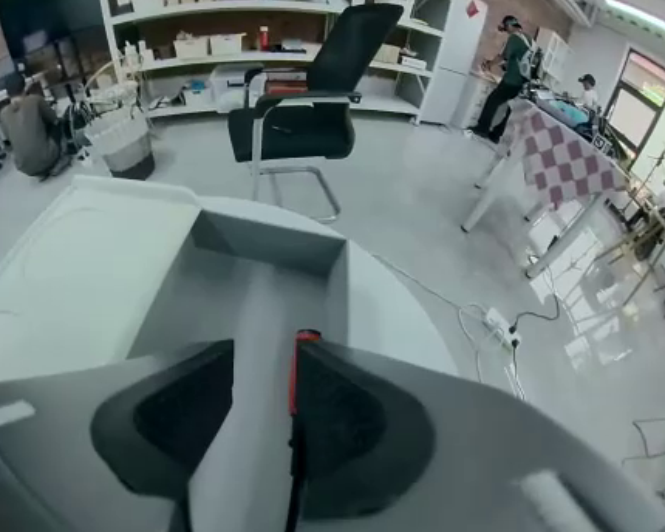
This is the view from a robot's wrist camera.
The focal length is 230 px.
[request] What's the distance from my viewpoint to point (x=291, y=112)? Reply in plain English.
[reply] Estimated at 99.1 cm.
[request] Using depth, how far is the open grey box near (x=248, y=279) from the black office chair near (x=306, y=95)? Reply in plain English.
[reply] Estimated: 68.8 cm.
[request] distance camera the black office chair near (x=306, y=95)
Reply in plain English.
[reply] 62.2 cm.
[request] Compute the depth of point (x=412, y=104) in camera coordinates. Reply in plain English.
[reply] I'd say 231.0 cm.
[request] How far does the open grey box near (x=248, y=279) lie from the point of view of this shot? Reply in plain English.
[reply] Its depth is about 21.0 cm.
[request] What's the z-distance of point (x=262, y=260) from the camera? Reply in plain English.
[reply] It's about 22.1 cm away.
